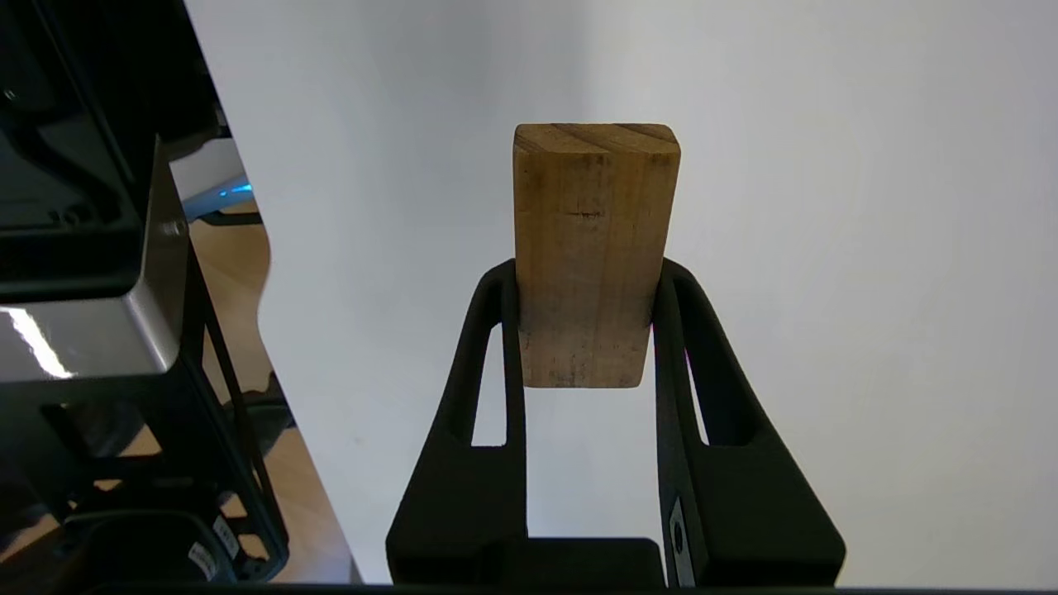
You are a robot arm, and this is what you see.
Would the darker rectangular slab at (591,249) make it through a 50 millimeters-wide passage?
Yes.
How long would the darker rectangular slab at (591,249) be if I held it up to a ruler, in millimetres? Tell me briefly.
Estimated 57 millimeters.
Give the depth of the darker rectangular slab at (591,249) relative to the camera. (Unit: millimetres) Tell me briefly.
102 millimeters from the camera.
